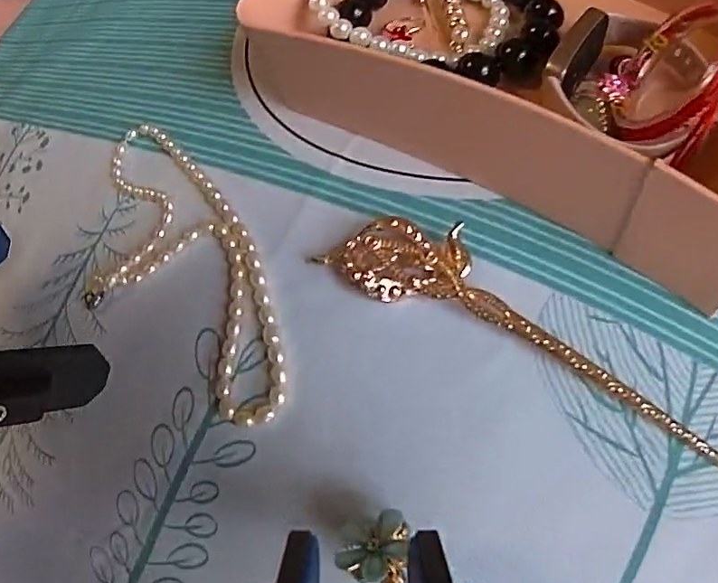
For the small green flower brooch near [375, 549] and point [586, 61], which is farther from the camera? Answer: Point [586, 61] is deeper.
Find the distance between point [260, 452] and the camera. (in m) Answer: Estimated at 0.155 meters.
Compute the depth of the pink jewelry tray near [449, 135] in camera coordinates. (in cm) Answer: 15.8 centimeters or so.
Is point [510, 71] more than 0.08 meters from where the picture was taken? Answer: yes
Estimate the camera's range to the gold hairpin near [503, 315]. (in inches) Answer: Somewhere near 5.9 inches.
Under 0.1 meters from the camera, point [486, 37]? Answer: no
